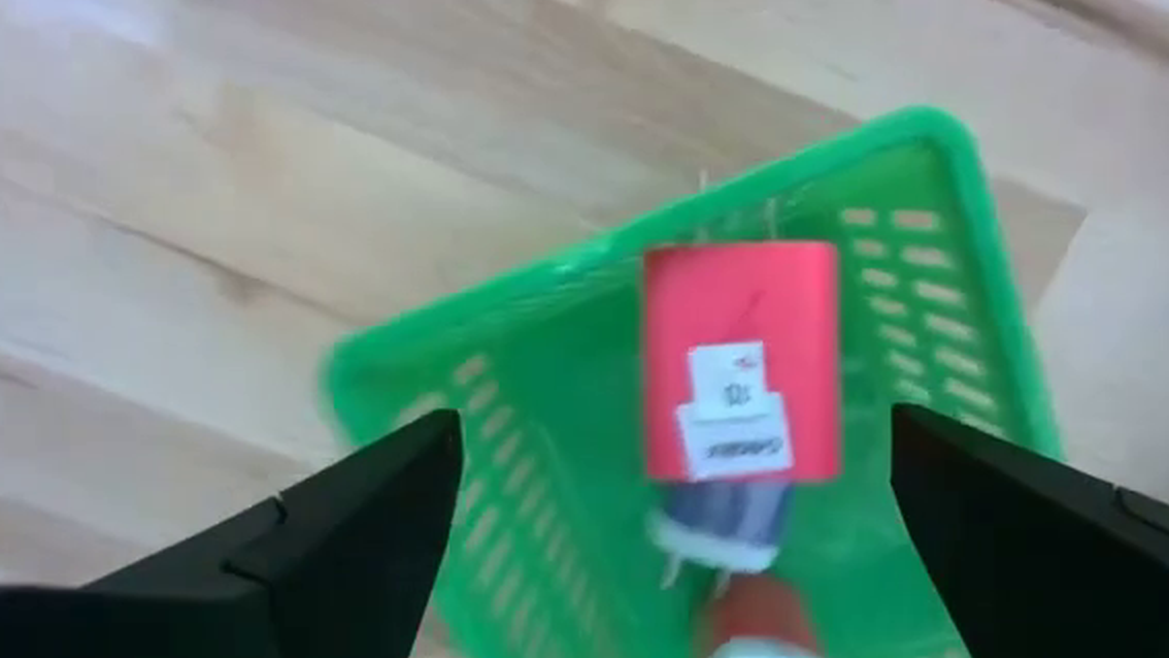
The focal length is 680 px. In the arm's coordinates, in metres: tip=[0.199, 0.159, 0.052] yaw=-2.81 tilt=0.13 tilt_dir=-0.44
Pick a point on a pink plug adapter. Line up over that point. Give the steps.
Pink plug adapter: pixel (743, 374)
Spot straight below the gripper: (691, 443)
Gap right in the picture ≈ 0.008 m
Gap up in the picture ≈ 0.012 m
Picture right, in the arm's axes = (cos(yaw), sin(yaw)) = (cos(-2.81), sin(-2.81)) = (-0.946, -0.326)
Picture up, in the arm's axes = (-sin(yaw), cos(yaw)) = (0.326, -0.946)
Move = gap right × picture right + gap up × picture up = 0.008 × (-0.946, -0.326) + 0.012 × (0.326, -0.946) = (-0.004, -0.014) m
Goal = tip + move = (0.199, 0.159) + (-0.004, -0.014) = (0.195, 0.145) m
Length of the move = √((-0.004)² + (-0.014)²) = 0.015 m
Lined up already (within 0.02 m)? 0.015 < 0.02, so yes
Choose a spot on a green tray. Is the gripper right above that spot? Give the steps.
Green tray: pixel (518, 353)
Spot straight below the gripper: (691, 443)
Gap right in the picture ≈ -0.044 m
Gap up in the picture ≈ -0.004 m
Picture right, in the arm's axes = (cos(yaw), sin(yaw)) = (cos(-2.81), sin(-2.81)) = (-0.946, -0.326)
Picture up, in the arm's axes = (-sin(yaw), cos(yaw)) = (0.326, -0.946)
Move = gap right × picture right + gap up × picture up = -0.044 × (-0.946, -0.326) + (-0.004) × (0.326, -0.946) = (0.040, 0.018) m
Goal = tip + move = (0.199, 0.159) + (0.040, 0.018) = (0.239, 0.177) m
Length of the move = √(0.040² + 0.018²) = 0.044 m
Lined up (within 0.02 m)? 0.044 ≥ 0.02, so no
